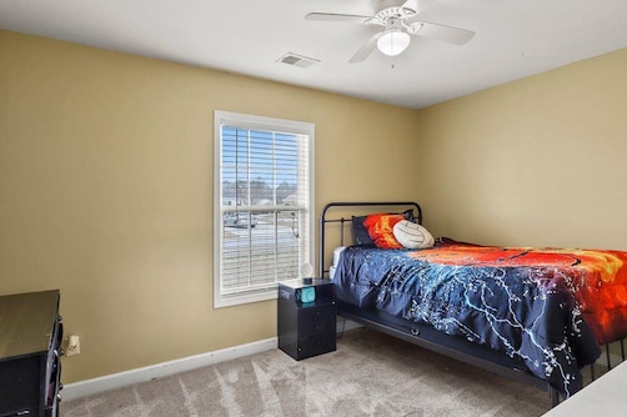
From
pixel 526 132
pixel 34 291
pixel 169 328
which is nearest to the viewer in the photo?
pixel 34 291

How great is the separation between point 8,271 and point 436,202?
3946 millimetres

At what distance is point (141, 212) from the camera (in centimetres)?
287

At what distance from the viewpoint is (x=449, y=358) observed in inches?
126

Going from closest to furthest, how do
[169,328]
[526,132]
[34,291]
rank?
[34,291]
[169,328]
[526,132]

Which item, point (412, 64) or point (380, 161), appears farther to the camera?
point (380, 161)

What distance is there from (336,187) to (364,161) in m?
0.49

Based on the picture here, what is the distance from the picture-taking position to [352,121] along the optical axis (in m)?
4.08

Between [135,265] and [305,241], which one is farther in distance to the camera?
[305,241]

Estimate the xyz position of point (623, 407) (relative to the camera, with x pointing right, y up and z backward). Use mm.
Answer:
(618, -397, -763)

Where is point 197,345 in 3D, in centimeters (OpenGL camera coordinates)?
(-95, -112, -310)

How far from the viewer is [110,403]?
8.17ft

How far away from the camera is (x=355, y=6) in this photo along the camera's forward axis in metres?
2.21

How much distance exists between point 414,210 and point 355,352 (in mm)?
1925

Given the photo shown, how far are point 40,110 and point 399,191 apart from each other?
3445 mm

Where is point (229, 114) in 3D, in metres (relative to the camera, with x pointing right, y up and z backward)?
(-0.72, 0.81, -3.25)

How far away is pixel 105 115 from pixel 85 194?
1.92ft

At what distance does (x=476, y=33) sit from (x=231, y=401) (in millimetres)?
2957

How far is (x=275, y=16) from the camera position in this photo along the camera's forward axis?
7.65 ft

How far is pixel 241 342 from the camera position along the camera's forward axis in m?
3.32

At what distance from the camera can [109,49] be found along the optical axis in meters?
2.74

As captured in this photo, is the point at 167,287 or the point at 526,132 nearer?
the point at 167,287

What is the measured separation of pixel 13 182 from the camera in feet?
7.99
